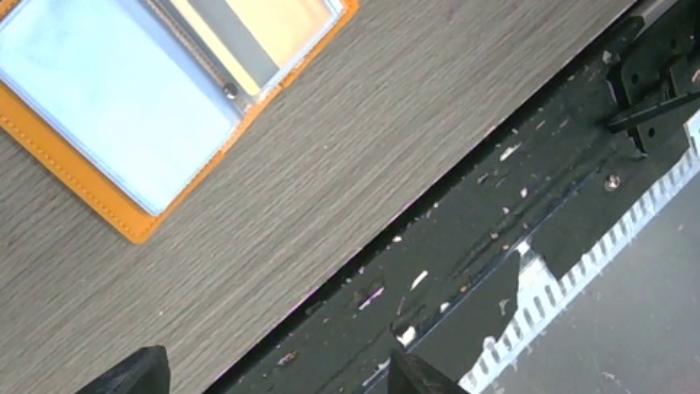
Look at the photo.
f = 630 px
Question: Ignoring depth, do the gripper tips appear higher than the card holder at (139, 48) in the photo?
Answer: no

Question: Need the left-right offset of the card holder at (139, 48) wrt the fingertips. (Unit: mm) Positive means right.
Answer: -57

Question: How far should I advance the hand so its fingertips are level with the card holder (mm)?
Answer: 158

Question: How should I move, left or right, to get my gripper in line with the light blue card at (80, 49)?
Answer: left

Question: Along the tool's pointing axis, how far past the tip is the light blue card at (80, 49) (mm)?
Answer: 149

